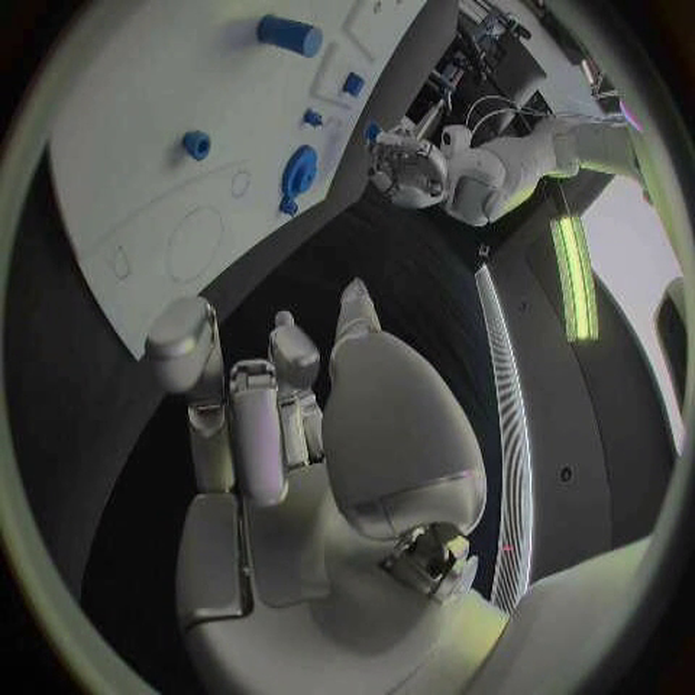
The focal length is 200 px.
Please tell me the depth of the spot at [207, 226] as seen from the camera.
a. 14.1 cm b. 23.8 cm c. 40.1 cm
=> a
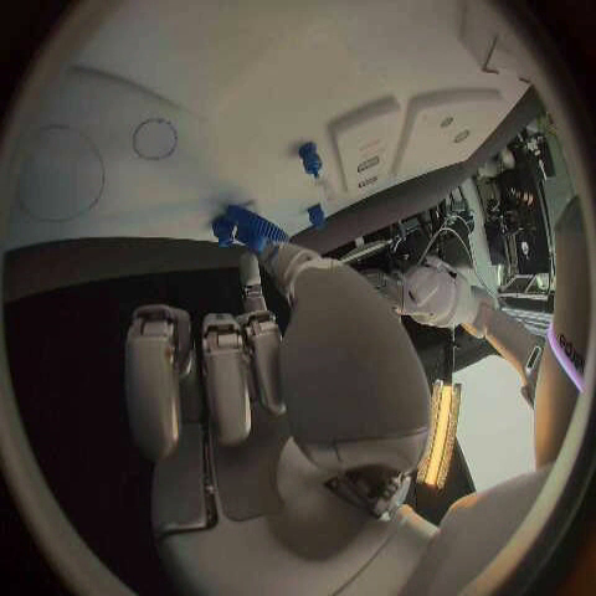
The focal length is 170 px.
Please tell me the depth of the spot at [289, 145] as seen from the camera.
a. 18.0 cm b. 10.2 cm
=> b
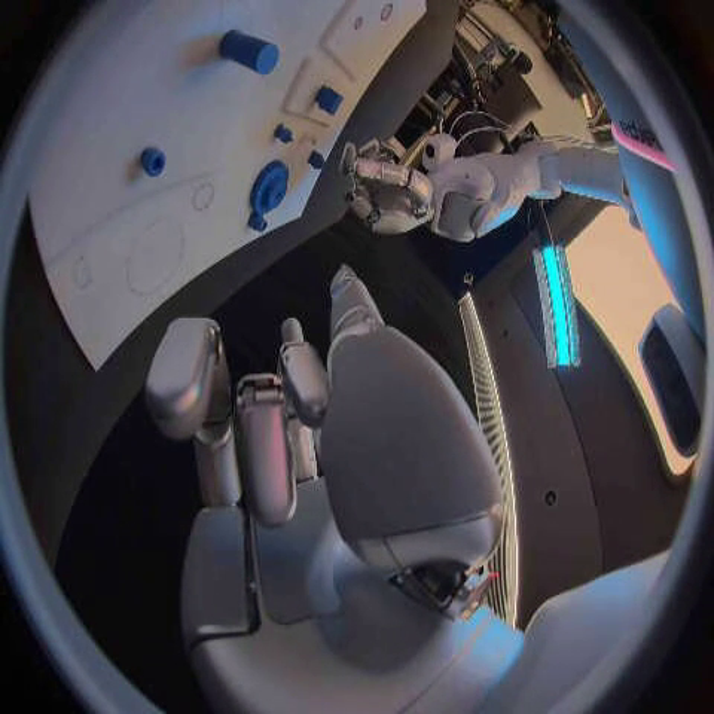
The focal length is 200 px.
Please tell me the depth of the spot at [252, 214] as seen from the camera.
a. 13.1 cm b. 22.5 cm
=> b
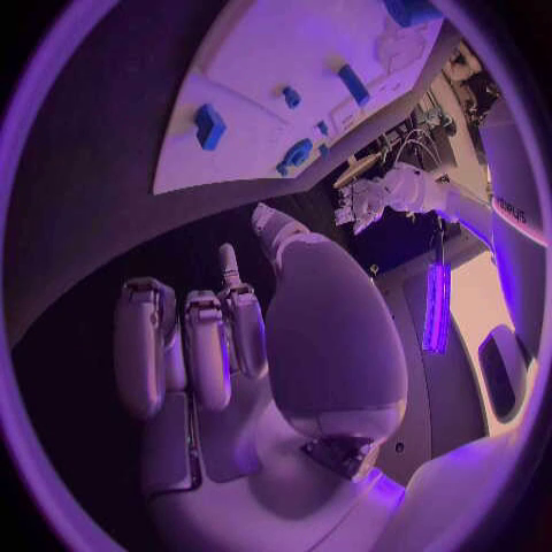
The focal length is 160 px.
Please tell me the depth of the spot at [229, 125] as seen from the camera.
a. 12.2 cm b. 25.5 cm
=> a
